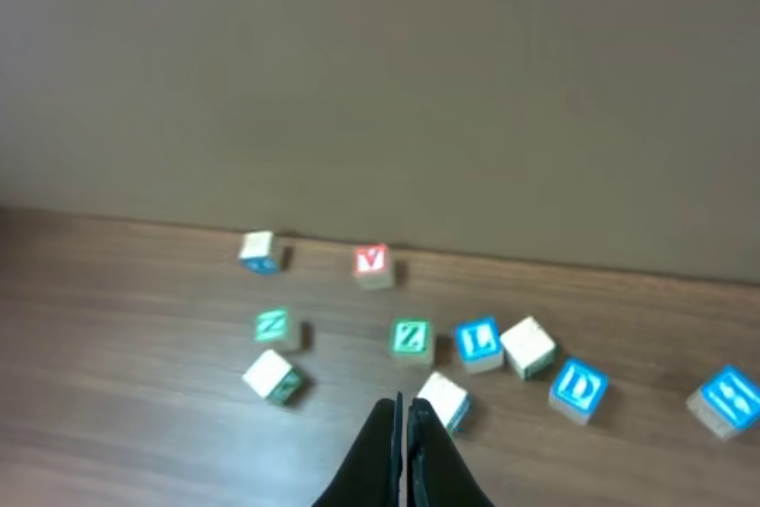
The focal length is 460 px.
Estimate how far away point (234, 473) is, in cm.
36.5
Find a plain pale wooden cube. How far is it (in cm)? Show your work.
Location: (444, 399)
Edge pixels: (428, 378), (463, 417)
Apparent span = √((463 − 428)² + (417 − 378)²) = 52 px
True span ≈ 3.8 cm
Depth = focal length × true span ÷ apparent span = 460 × 3.8 ÷ 52 = 33.6 cm
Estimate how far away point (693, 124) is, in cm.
26.0
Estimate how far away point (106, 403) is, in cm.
42.6
